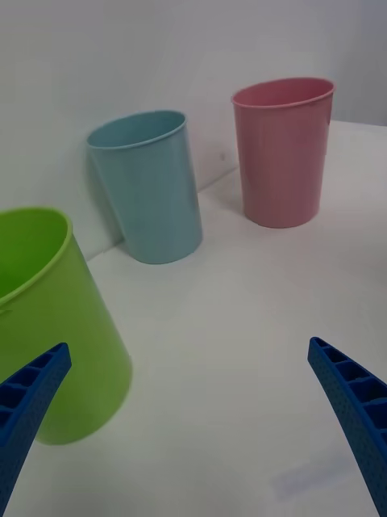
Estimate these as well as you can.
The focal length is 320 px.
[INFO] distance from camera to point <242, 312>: 46.9 centimeters.
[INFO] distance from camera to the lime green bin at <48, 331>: 27.1 centimeters.
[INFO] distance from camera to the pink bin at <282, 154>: 51.6 centimeters.
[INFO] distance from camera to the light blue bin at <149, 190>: 49.1 centimeters.
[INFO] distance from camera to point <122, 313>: 51.2 centimeters.
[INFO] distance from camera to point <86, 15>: 46.1 centimeters.
